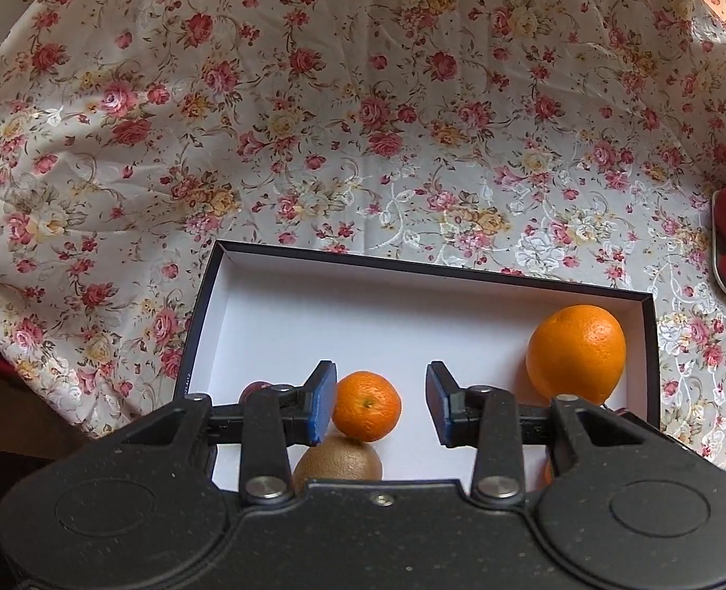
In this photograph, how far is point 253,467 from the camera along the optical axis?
0.221 feet

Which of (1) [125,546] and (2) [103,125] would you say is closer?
(1) [125,546]

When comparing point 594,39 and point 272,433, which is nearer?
point 272,433

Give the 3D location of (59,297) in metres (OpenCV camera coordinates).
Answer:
(-0.228, 0.005, 0.232)

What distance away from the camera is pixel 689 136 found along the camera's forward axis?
0.958 ft

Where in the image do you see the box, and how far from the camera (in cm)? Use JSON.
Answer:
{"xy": [433, 271], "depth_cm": 25.2}

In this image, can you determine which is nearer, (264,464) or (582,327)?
(264,464)

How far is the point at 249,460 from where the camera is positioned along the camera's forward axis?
7.0cm

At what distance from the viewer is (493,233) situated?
12.02 inches

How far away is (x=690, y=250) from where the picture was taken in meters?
0.291

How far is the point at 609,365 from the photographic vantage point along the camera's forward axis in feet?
0.643

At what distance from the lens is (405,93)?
0.306 meters

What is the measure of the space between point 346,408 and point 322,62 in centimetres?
25.9

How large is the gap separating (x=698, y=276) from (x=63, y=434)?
1016 millimetres

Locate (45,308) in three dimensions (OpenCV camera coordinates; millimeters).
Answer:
(-241, 13, 227)

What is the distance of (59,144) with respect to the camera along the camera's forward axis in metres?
0.187

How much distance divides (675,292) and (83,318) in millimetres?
507

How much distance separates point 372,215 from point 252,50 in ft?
0.550
